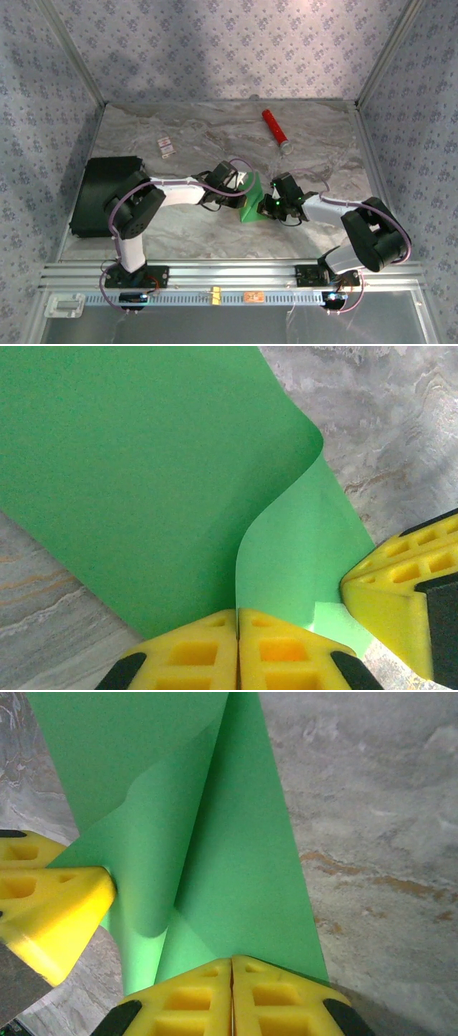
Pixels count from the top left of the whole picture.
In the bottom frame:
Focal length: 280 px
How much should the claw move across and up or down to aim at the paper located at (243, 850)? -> About 0.1 inches to the right and 1.7 inches up.
